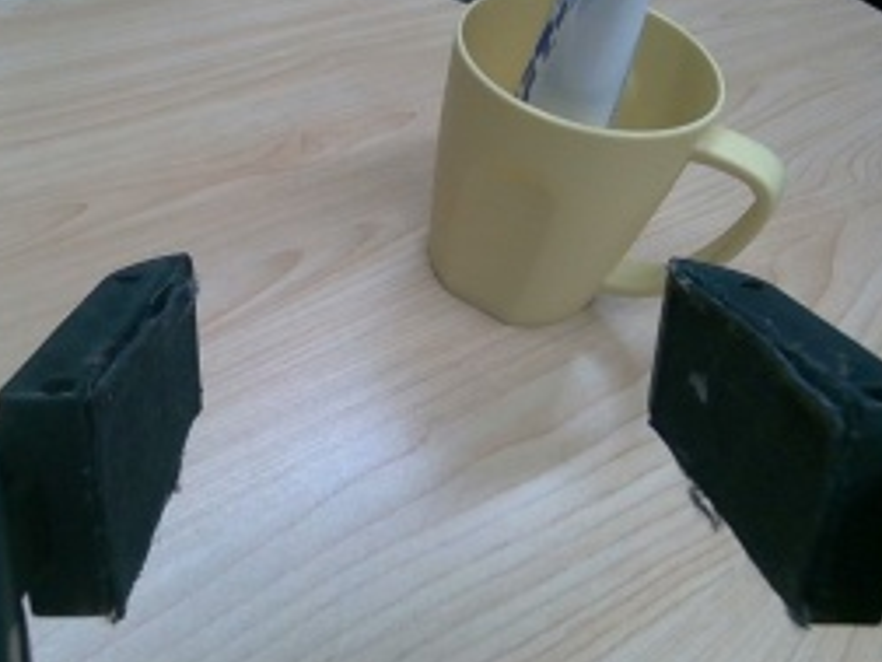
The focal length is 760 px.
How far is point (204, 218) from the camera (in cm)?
31.8
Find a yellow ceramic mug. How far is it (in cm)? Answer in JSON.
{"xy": [551, 187], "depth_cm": 23.5}
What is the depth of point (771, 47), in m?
0.46
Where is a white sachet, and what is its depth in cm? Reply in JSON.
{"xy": [572, 82], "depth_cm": 21.9}
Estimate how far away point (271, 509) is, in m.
0.24
